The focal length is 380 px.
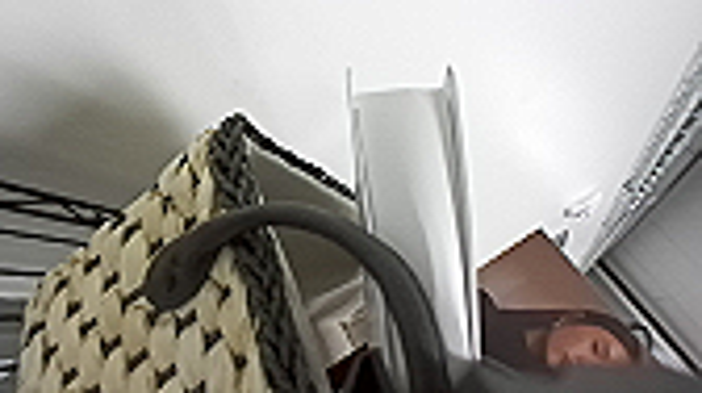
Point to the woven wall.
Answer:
(114, 315)

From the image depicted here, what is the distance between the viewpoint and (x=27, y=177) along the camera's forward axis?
26.7 centimetres

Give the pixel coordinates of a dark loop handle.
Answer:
[302, 244]
